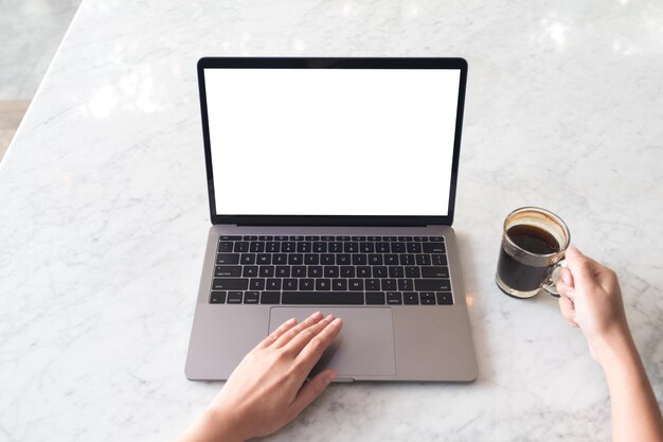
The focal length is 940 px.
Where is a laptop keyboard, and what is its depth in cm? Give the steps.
Location: (330, 271)
Opposite edges: (214, 271), (447, 271)
Span in the image = 447 − 214 = 233 px
Real span ≈ 27.3 cm
Distance from the camera = focal length × real span ÷ span in the image = 940 × 27.3 ÷ 233 = 110.1 cm
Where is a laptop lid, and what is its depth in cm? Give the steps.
Location: (332, 140)
Opposite edges: (204, 138), (459, 142)
Span in the image = √((459 − 204)² + (142 − 138)²) = 255 px
Real span ≈ 29.4 cm
Distance from the camera = focal length × real span ÷ span in the image = 940 × 29.4 ÷ 255 = 108.4 cm
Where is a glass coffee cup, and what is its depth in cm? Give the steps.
Location: (531, 251)
Opposite edges: (518, 297), (542, 209)
Span in the image = √((542 − 518)² + (297 − 209)²) = 91 px
Real span ≈ 10.5 cm
Distance from the camera = focal length × real span ÷ span in the image = 940 × 10.5 ÷ 91 = 108.5 cm
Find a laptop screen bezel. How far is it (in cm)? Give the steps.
Location: (329, 66)
Opposite edges: (202, 127), (459, 142)
Span in the image = √((459 − 202)² + (142 − 127)²) = 257 px
Real span ≈ 28.5 cm
Distance from the camera = focal length × real span ÷ span in the image = 940 × 28.5 ÷ 257 = 104.2 cm
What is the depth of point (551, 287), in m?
1.077
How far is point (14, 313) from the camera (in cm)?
109.0
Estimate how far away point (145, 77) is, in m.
1.398
